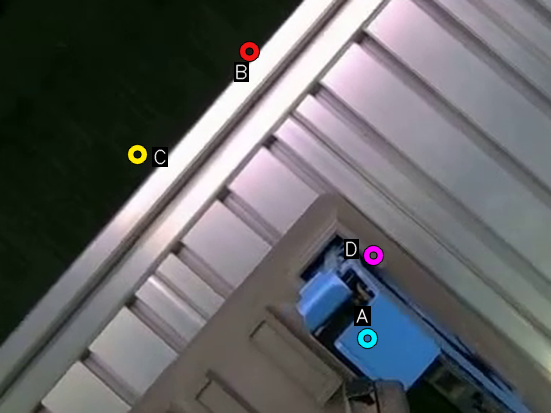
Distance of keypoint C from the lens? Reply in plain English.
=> It's roughly 1169 millimetres from the lens.
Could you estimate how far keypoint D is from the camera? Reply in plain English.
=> It's 331 millimetres away.
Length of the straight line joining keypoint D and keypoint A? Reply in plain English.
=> Roughly 146 millimetres.
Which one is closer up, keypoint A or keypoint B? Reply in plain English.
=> The nearer one is keypoint A.
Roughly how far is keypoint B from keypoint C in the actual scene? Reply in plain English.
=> About 286 millimetres.
